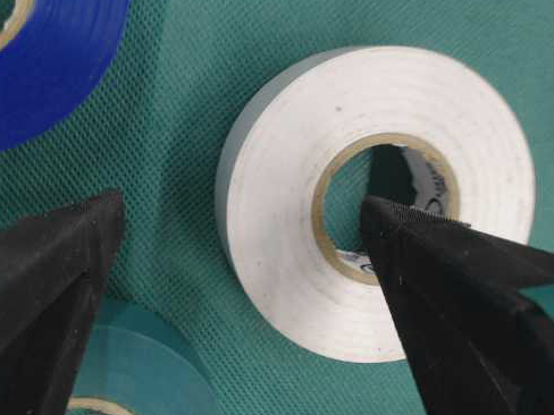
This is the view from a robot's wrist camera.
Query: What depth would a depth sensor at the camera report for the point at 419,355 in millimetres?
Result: 139
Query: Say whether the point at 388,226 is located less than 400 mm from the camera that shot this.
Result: Yep
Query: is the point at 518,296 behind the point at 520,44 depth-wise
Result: Nope
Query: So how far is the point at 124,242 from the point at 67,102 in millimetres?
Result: 40
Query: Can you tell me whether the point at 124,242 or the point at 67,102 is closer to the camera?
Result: point at 67,102
